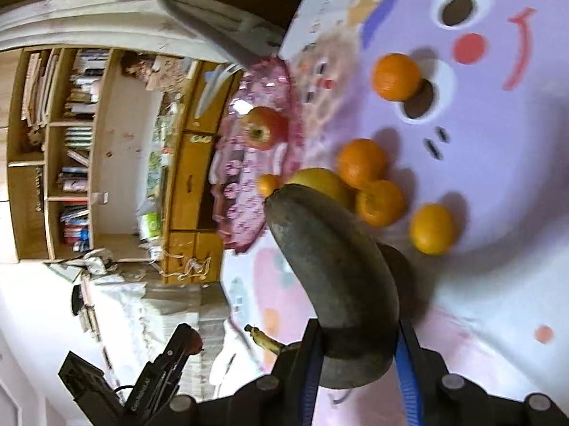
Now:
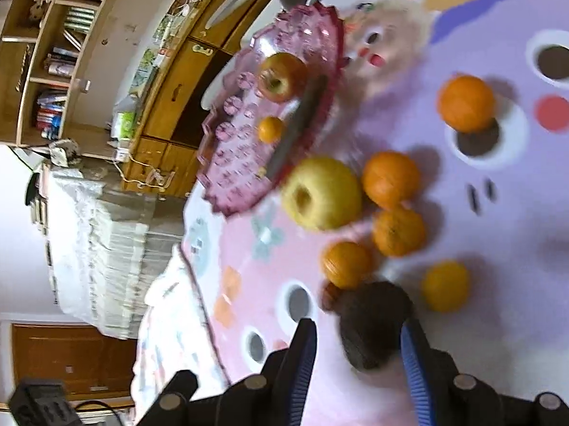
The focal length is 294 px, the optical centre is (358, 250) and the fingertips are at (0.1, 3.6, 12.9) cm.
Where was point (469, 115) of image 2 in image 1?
[396, 82]
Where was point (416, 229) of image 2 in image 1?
[393, 194]
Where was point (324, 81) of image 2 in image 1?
[295, 116]
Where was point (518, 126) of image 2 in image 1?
[445, 74]
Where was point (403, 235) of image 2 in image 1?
[380, 199]
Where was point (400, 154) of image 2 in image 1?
[361, 139]
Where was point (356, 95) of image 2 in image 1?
[323, 117]
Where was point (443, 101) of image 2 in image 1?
[374, 82]
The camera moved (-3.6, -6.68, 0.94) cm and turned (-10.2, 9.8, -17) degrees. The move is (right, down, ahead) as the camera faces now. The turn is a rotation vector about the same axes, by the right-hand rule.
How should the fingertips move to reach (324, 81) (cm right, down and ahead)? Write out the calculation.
In image 1: (295, 116)
Lens distortion: large, but it mostly cancels out here
Without the rotation = (295, 116) rotated by (10.2, -9.8, 17) degrees = (288, 16)
Disparity in y = 16 - 81 = -65 px
Pixels from centre = 16 - 250 = -234 px
Depth = (focal length * move down - pixels from centre * move ahead) / disparity = (294 * (-6.68) - (-234) * 0.94) / (-65) = (-1963.92 - (-219.96)) / (-65) = -1743.96 / (-65) = 26.8 cm
Right of the camera ≈ -3.5 cm
Down from the camera ≈ -17.6 cm
Offset = (right, down, depth) - fingertips = (-3.5, -17.6, 26.8) - (0.1, 3.6, 12.9) = (-3.6, -21.2, 13.9) cm
Between the fingers? no
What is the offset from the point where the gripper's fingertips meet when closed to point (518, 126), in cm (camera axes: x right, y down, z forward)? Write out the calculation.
In image 1: (445, 74)
Lens distortion: too large to triangulate
Depth by eye ≈ 18.3 cm
Right of the camera ≈ 12.1 cm
Down from the camera ≈ -9.4 cm
Offset = (right, down, depth) - fingertips = (12.1, -9.4, 18.3) - (0.1, 3.6, 12.9) = (12.0, -13.0, 5.4) cm
Between the fingers? no
